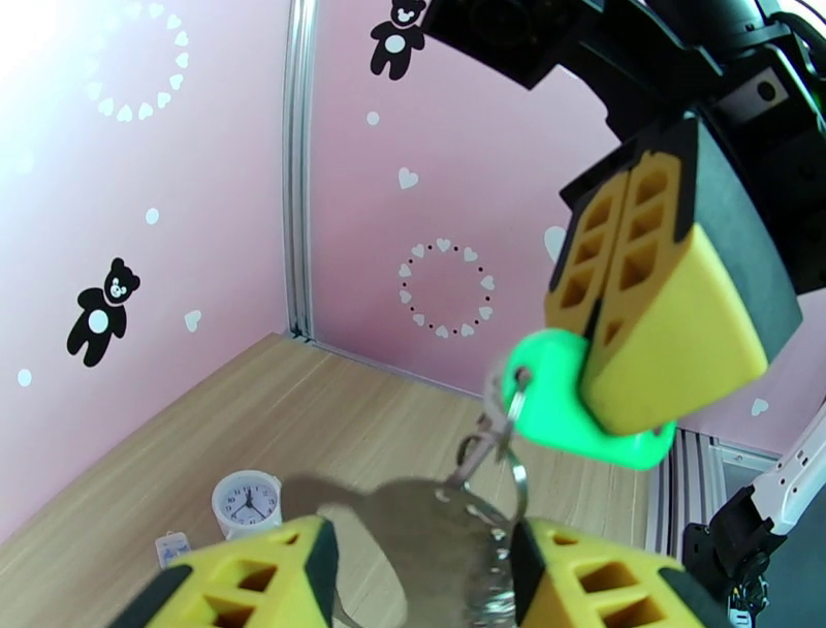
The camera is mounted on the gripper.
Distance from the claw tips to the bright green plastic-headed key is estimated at 4.1 centimetres.
